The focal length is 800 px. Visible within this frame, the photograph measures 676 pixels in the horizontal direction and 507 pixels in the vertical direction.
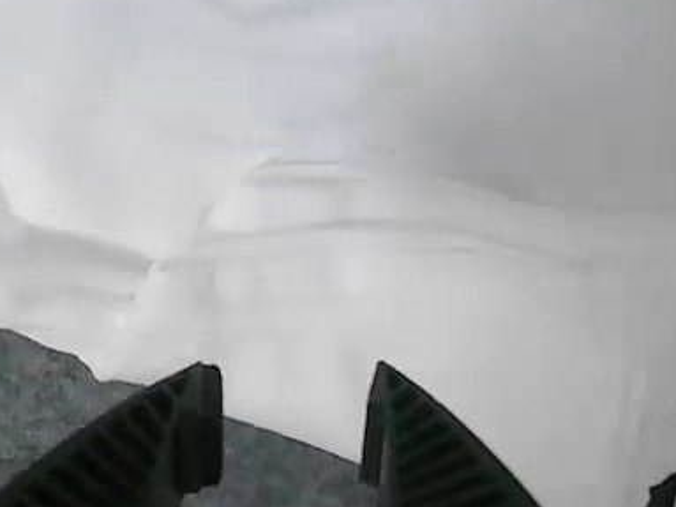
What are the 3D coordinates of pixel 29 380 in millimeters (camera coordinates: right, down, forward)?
(-79, 33, 198)

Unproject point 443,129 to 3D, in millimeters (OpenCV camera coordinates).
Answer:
(24, -28, 186)

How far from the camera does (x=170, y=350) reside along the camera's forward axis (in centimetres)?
19.8

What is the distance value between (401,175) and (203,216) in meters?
0.05

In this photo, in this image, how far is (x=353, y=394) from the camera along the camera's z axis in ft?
0.68

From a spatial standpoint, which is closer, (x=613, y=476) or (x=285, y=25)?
(x=285, y=25)

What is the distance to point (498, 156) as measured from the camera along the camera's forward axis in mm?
189

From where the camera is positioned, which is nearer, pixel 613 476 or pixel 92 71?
pixel 92 71

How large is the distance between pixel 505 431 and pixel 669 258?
59 millimetres

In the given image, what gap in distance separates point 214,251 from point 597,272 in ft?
0.30

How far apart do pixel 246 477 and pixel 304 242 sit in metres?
0.07

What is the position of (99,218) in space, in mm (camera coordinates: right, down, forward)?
(-56, -8, 184)

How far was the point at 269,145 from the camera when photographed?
0.18m

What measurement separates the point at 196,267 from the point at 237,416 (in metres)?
0.04

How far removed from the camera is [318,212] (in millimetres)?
189

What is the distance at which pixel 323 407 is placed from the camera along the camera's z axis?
0.21 meters

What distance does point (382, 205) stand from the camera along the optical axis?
0.19m

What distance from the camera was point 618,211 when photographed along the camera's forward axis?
19.7 cm

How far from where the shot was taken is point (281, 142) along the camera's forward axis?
182 millimetres
